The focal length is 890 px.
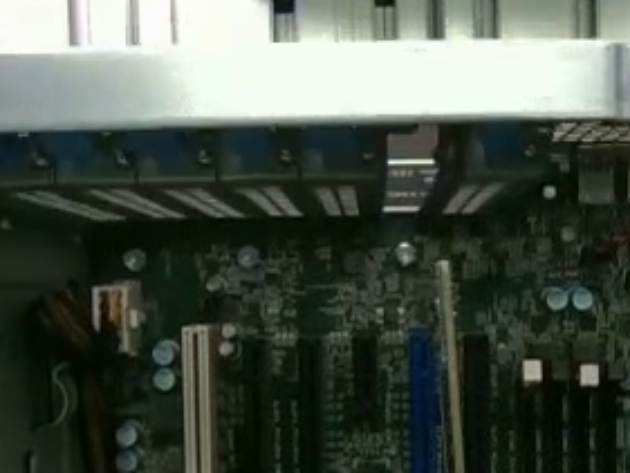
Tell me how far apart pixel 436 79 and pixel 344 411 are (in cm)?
17.6

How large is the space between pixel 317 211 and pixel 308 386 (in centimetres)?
6.5

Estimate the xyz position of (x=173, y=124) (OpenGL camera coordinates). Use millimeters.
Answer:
(-28, 22, -185)

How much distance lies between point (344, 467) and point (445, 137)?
0.15 m

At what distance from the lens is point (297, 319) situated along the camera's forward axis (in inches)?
13.06

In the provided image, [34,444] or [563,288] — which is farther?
[563,288]

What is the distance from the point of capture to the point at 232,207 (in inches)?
11.36

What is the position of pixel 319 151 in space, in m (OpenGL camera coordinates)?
(0.002, 0.021, -0.222)

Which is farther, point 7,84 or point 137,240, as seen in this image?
point 137,240

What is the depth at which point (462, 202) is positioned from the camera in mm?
289

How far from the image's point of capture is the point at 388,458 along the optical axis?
32.5cm

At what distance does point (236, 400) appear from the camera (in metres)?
0.33

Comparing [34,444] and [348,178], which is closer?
[348,178]

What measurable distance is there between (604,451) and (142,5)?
24.7 cm

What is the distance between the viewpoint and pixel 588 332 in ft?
1.06

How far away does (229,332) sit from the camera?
32.2cm

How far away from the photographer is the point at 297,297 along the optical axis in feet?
1.09

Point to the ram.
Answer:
(460, 444)
